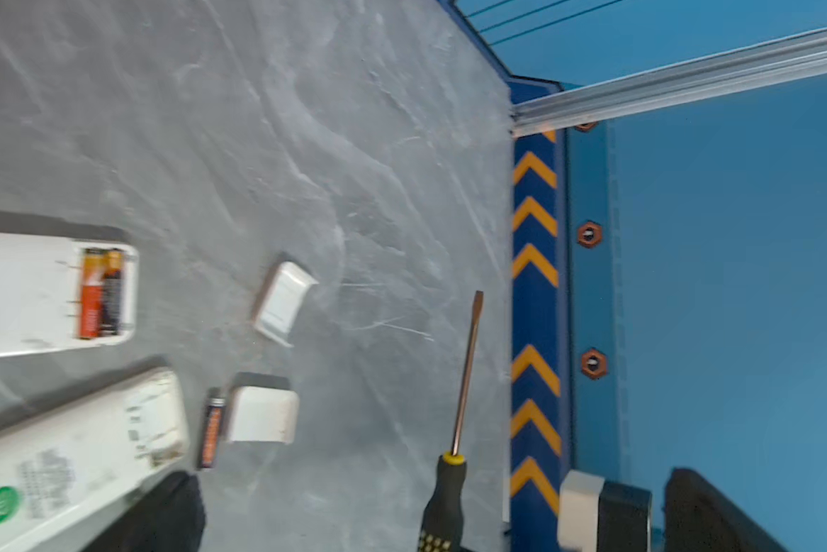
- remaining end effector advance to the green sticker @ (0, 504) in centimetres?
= 8.2
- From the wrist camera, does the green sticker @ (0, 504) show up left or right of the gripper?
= left
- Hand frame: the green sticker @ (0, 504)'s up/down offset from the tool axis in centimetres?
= down 11.6
